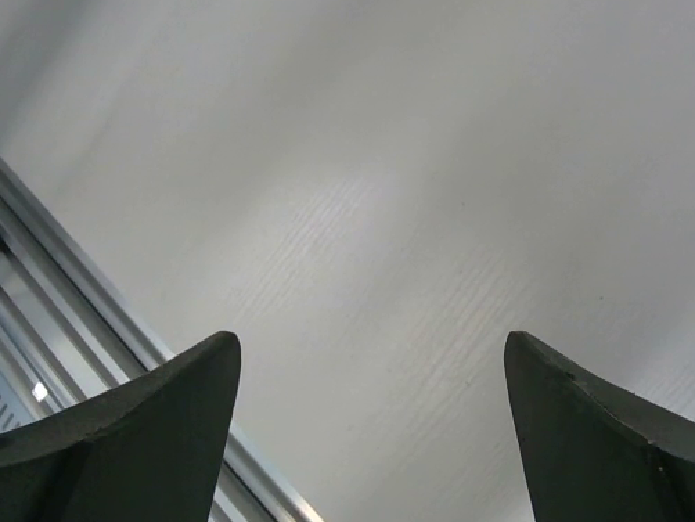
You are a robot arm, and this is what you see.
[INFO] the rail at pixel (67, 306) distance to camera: 45.6 centimetres
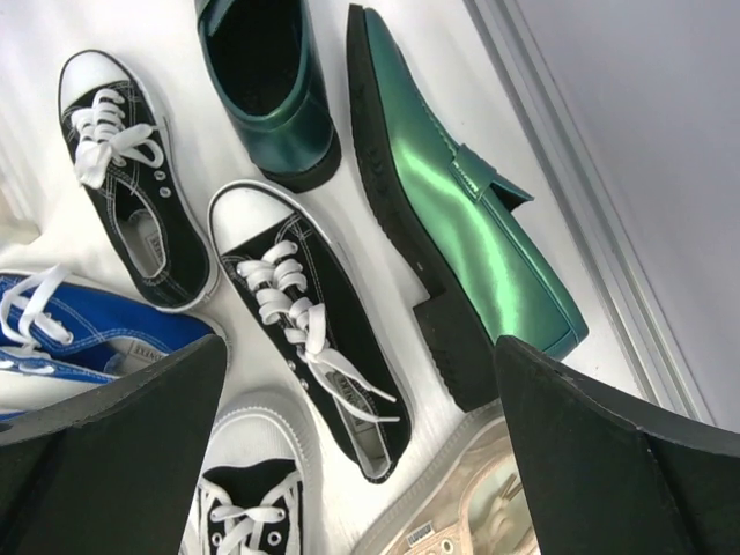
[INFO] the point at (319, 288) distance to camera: 33.5 centimetres
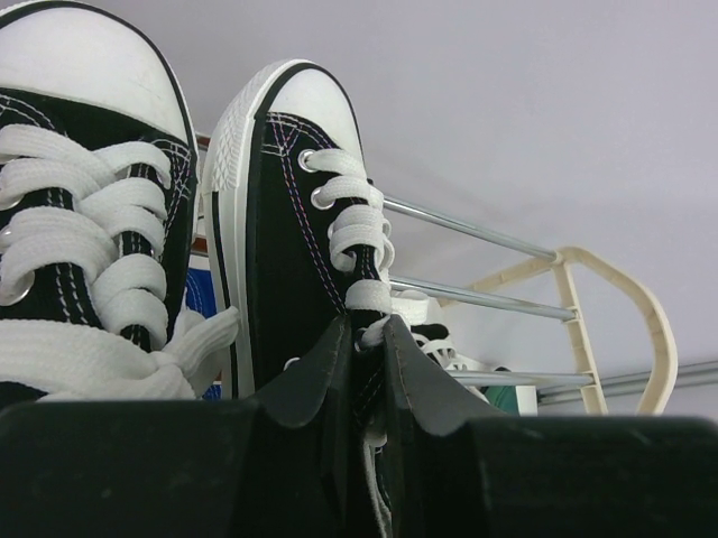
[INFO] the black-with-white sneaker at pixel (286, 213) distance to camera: 15.5 centimetres
